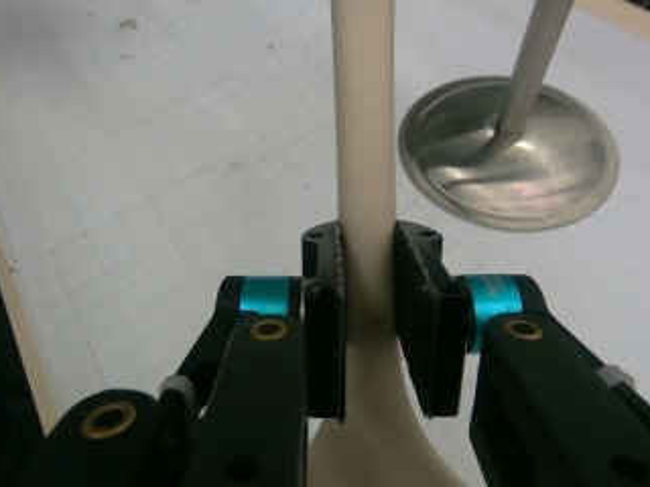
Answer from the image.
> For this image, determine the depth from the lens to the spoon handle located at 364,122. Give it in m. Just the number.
0.087
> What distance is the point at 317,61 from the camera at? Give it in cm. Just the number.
38.1
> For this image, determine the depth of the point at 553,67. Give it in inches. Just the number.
14.0
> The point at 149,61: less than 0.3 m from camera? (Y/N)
N
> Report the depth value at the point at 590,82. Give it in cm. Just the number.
34.2
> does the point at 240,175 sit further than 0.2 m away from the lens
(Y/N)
Y
